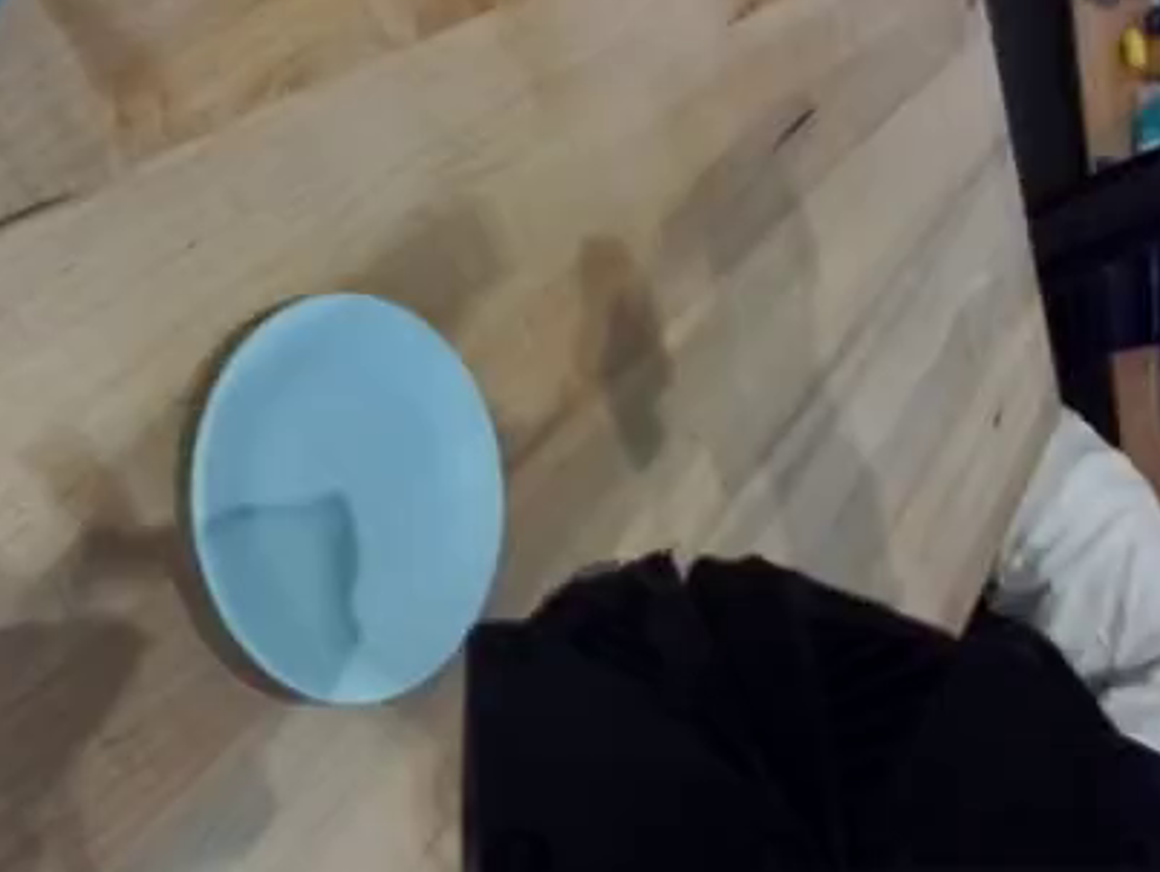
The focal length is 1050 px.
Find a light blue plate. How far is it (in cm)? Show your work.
Position in the image: (344, 506)
Edge pixels: (347, 295), (347, 703)
Size in the image = 703 − 295 = 408 px
Actual size ≈ 11.3 cm
Depth = focal length × actual size ÷ size in the image = 1050 × 11.3 ÷ 408 = 29.1 cm
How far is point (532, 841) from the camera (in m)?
0.131
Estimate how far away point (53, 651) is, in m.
0.237
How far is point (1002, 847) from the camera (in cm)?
12.5
